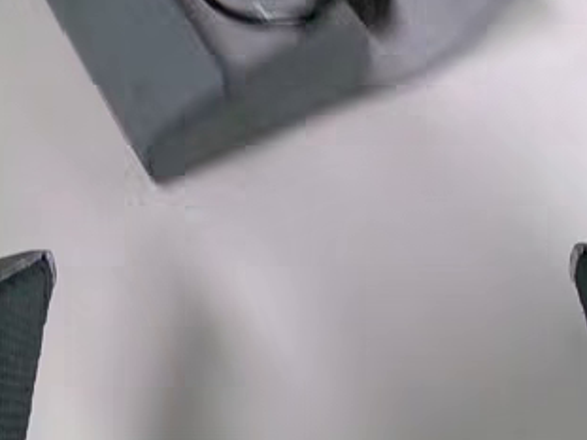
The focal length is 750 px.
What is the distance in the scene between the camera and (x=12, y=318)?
8.3 centimetres

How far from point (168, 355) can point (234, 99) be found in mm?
59

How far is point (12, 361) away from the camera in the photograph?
0.083 metres

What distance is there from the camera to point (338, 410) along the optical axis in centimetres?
15.8

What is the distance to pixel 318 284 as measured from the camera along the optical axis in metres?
0.171

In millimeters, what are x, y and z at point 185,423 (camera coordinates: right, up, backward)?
(-22, -41, -151)

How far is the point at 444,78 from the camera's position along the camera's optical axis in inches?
8.11

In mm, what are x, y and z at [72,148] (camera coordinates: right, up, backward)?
(-52, 17, -175)

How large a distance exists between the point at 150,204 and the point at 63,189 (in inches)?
0.79

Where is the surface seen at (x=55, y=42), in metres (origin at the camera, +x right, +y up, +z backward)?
(-0.060, 0.045, -0.188)

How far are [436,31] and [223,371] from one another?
0.112 m

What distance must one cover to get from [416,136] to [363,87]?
19mm

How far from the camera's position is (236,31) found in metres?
0.197

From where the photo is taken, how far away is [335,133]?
191 mm

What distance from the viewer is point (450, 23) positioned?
0.689 feet

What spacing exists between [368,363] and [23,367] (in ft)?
0.301

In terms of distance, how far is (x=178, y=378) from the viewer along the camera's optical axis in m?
0.155
